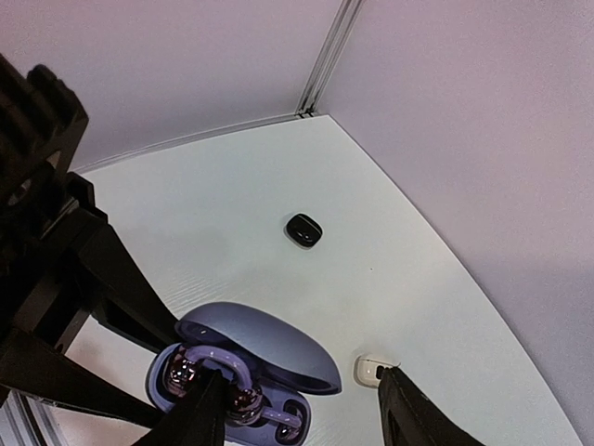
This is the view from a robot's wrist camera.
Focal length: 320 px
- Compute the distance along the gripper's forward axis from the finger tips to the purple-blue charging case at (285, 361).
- 0.5 cm
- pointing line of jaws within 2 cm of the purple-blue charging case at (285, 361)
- yes
